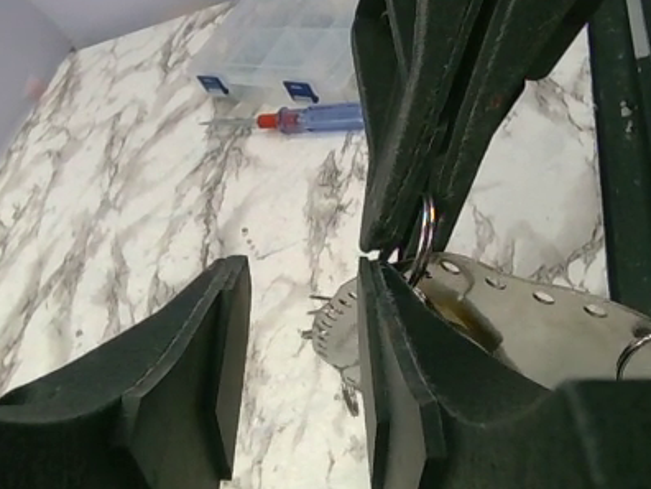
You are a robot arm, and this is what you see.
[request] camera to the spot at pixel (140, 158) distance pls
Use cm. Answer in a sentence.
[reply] The spot at pixel (140, 158) is at a depth of 67 cm.
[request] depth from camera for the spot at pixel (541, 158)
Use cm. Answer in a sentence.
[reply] In this image, the depth of the spot at pixel (541, 158) is roughly 44 cm.
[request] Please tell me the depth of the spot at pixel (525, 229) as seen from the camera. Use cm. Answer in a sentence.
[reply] The distance between the lens and the spot at pixel (525, 229) is 41 cm.
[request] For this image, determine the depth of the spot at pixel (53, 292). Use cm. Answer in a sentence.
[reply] Measured from the camera, the spot at pixel (53, 292) is 60 cm away.
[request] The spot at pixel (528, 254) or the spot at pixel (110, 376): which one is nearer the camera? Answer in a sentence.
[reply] Of the spot at pixel (528, 254) and the spot at pixel (110, 376), the shallower in depth is the spot at pixel (110, 376).
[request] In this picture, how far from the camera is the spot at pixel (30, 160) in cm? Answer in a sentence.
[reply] The spot at pixel (30, 160) has a depth from the camera of 78 cm.
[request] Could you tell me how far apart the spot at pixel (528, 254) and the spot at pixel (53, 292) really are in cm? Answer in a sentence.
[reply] The segment joining the spot at pixel (528, 254) and the spot at pixel (53, 292) has a length of 43 cm.
